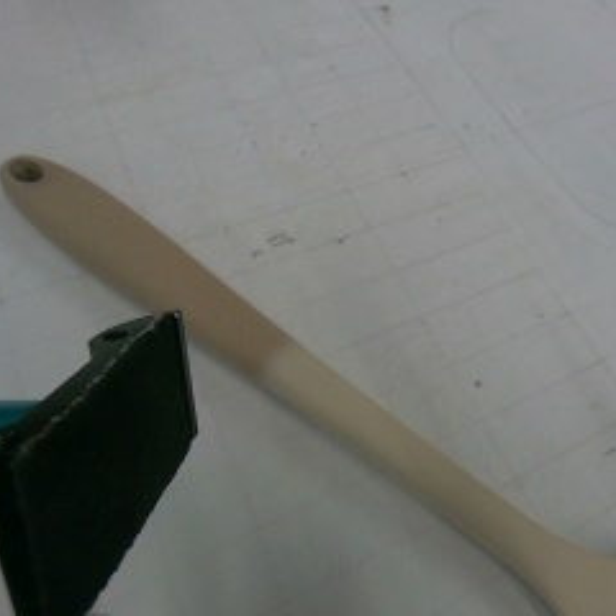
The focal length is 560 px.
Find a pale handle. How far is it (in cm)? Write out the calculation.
Position in the image: (88, 224)
Opposite edges: (6, 161), (551, 568)
Apparent size = √((551 − 6)² + (568 − 161)²) = 680 px
Actual size ≈ 20.8 cm
Distance from the camera = focal length × actual size ÷ apparent size = 560 × 20.8 ÷ 680 = 17.1 cm
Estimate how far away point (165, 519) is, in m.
0.148
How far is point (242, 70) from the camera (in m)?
0.238
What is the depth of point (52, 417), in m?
0.062
